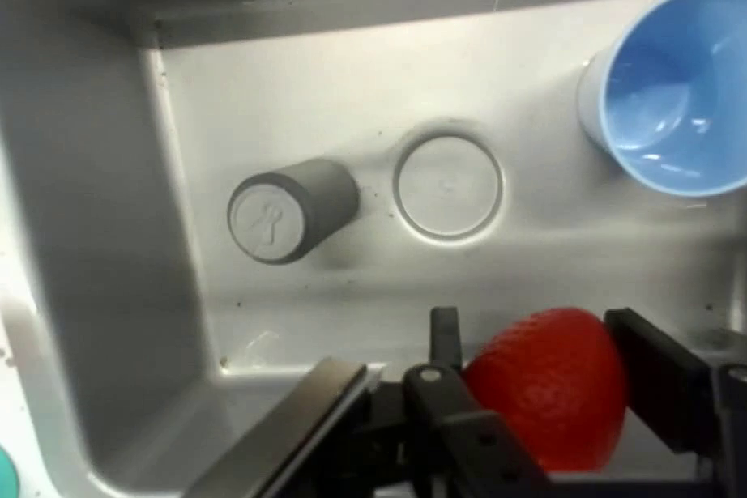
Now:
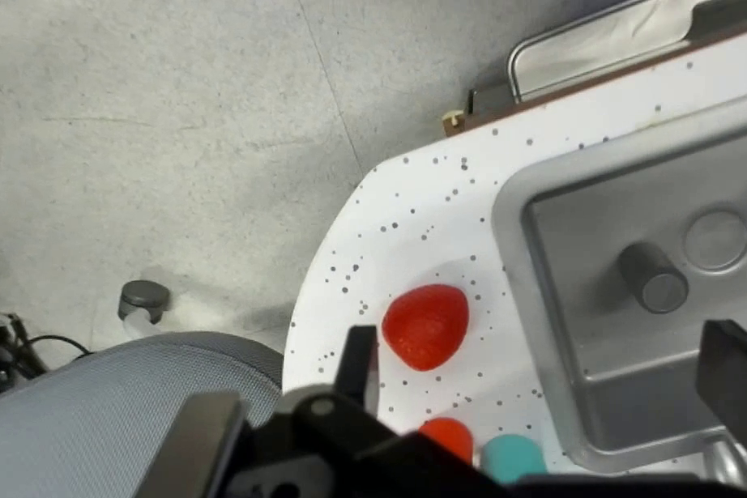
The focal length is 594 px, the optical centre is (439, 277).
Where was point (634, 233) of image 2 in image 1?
[316, 141]
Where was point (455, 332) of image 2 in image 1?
out of view
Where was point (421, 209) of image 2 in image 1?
out of view
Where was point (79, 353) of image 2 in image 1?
out of view
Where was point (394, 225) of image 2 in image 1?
out of view
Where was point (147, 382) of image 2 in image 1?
out of view
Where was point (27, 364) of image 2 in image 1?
out of view
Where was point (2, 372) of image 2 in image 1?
out of view
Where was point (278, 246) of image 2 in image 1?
hidden
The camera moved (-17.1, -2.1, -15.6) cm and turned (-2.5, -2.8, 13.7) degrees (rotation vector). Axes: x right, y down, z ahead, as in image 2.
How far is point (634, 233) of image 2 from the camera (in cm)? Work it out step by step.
Match in image 1: (316, 141)
Lens distortion: small
Corrected for the turn = (316, 141) rotated by (2.5, 2.8, -13.7) degrees = (313, 145)
Shift in x = 313 - 634 = -321 px
Pixels from centre = 313 - 439 = -126 px
Depth = (focal length * move right - pixels from centre * move ahead) / shift = (594 * (-17.1) - (-126) * (-15.6)) / (-321) = (-10157.4 - 1965.6) / (-321) = -12123 / (-321) = 37.8 cm
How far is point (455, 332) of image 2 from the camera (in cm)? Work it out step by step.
Match in image 1: out of view, so can't triangulate
Depth ~ 32.0 cm
